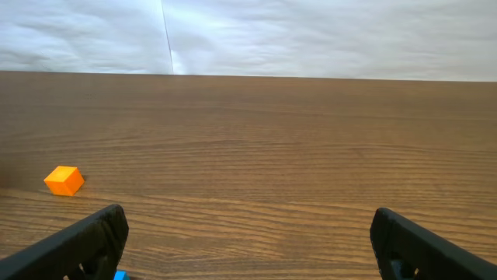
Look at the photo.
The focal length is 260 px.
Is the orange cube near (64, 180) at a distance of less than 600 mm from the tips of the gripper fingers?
yes
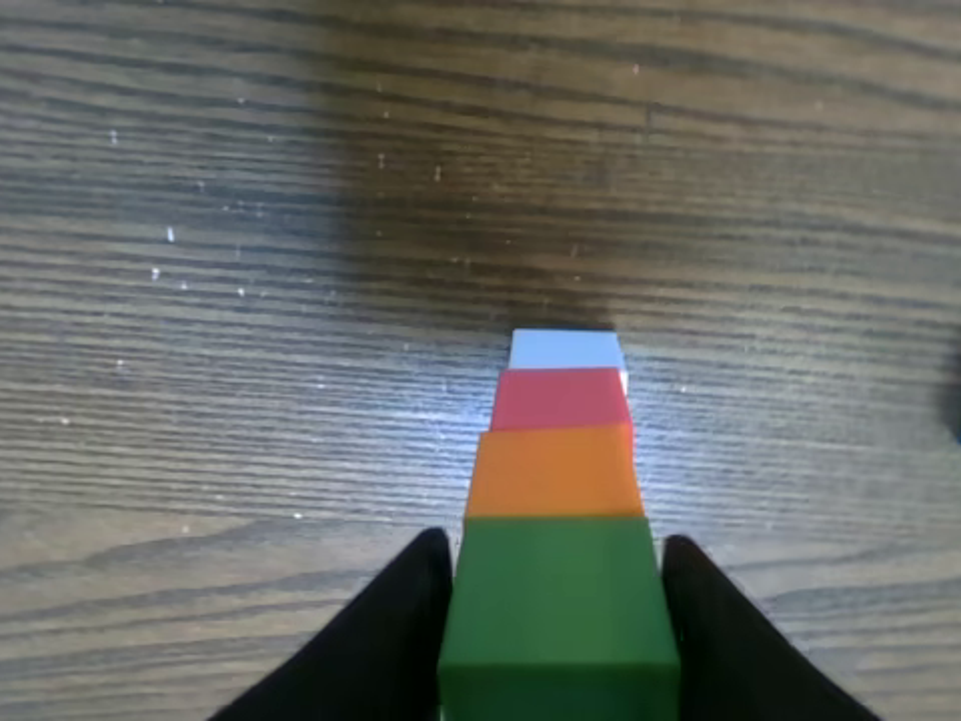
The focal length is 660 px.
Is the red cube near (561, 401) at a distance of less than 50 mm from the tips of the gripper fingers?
yes
